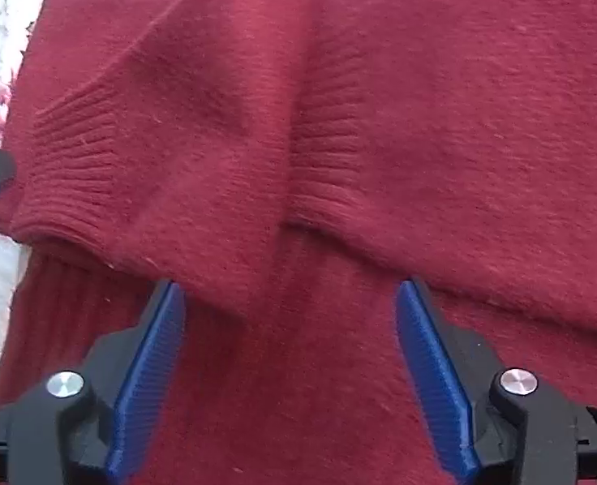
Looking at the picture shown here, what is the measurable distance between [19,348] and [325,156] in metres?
0.21

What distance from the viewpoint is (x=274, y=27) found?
0.579ft

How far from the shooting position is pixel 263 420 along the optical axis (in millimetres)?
176

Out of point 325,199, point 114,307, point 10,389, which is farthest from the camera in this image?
point 10,389

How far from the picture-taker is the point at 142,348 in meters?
0.09

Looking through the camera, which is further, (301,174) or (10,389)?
(10,389)

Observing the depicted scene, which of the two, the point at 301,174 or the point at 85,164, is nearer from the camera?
the point at 301,174

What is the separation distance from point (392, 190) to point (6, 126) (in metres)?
0.26

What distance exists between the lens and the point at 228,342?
18.9 cm

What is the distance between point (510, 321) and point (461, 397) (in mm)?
77

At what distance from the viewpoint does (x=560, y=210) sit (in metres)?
0.14

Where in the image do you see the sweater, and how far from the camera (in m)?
[574, 108], 0.143 m

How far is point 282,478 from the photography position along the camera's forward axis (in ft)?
0.56

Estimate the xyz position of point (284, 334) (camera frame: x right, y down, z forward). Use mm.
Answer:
(-5, 33, 179)

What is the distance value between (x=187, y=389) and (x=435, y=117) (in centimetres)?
14.1

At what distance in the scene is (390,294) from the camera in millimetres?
165

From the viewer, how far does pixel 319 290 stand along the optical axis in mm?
176

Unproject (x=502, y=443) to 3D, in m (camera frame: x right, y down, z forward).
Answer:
(0.032, 0.033, 0.071)
